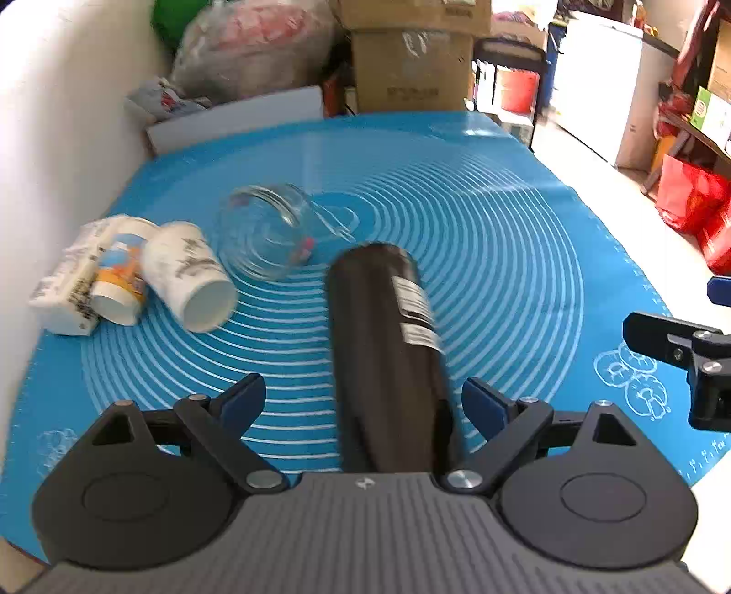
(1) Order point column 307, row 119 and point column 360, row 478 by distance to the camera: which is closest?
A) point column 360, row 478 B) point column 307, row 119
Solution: A)
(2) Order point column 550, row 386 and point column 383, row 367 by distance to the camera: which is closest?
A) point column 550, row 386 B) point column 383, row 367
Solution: B)
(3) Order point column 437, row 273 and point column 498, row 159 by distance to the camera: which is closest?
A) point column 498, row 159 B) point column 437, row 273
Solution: B)
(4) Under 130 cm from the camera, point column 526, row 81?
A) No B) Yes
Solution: A)
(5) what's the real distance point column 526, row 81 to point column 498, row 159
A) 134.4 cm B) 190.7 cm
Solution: B)
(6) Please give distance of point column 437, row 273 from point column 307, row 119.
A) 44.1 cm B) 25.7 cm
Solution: A)
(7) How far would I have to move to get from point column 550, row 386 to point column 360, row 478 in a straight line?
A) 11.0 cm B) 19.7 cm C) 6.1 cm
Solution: B)
